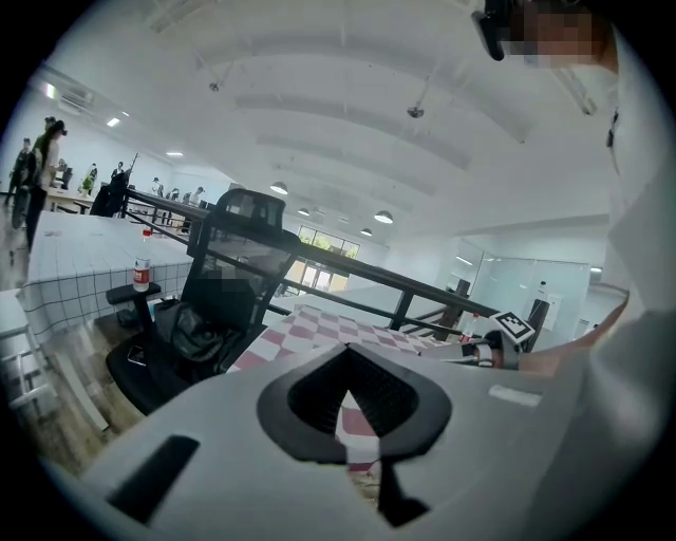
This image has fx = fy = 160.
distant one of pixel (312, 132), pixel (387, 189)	pixel (387, 189)
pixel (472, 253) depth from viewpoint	375 centimeters
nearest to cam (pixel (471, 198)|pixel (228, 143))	pixel (471, 198)
